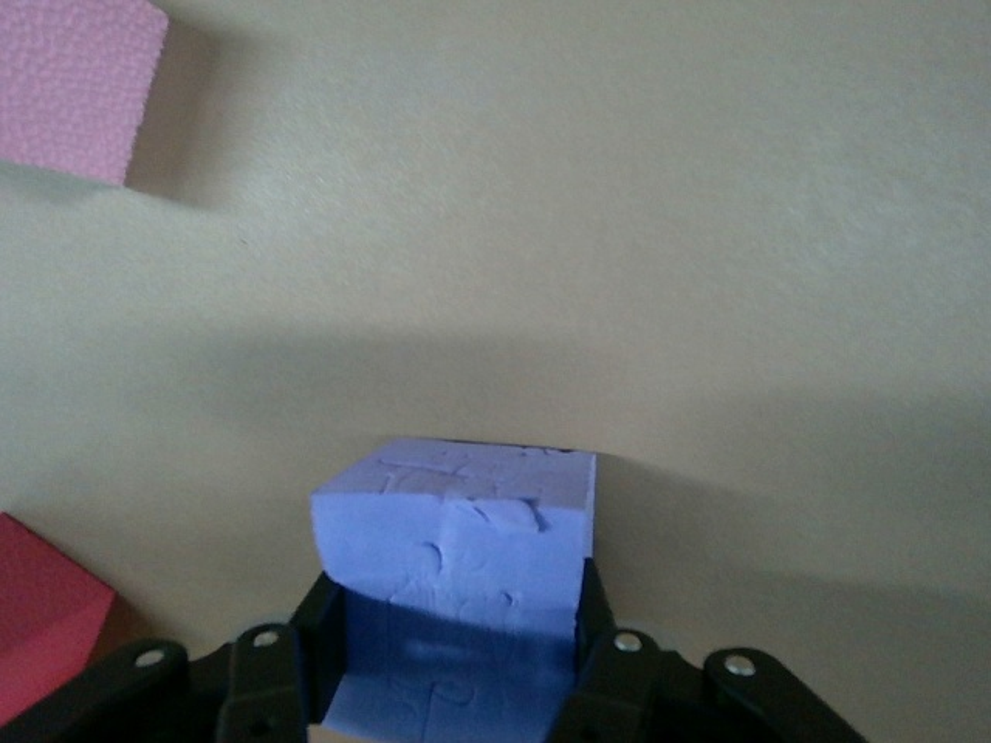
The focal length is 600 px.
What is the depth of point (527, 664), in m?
0.127
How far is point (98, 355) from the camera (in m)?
0.221
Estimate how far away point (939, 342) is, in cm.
16.2
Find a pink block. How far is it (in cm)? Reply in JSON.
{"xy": [78, 58], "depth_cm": 17.2}
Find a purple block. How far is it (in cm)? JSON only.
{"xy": [456, 545], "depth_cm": 12.8}
